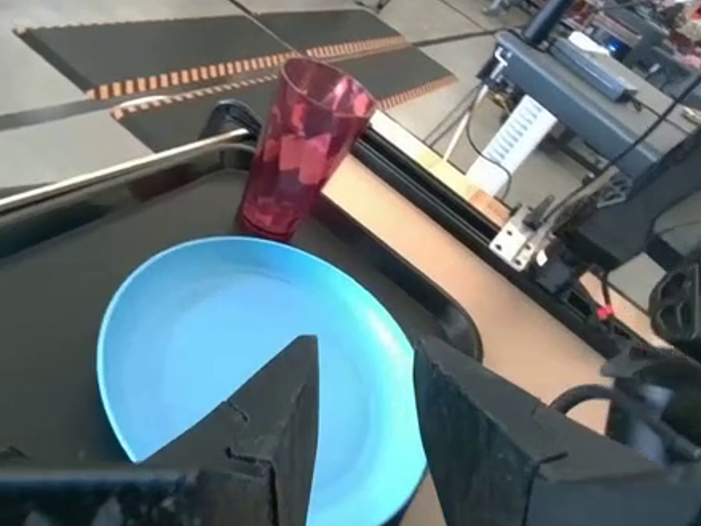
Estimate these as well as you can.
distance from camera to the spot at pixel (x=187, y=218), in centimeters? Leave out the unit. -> 48.4
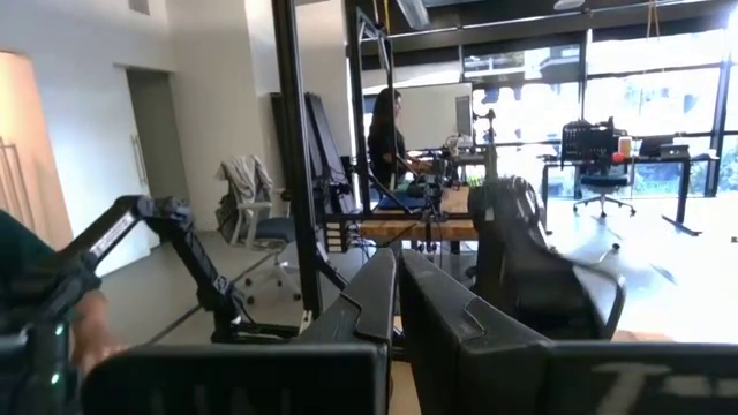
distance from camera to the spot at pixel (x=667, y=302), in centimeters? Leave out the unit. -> 266.2
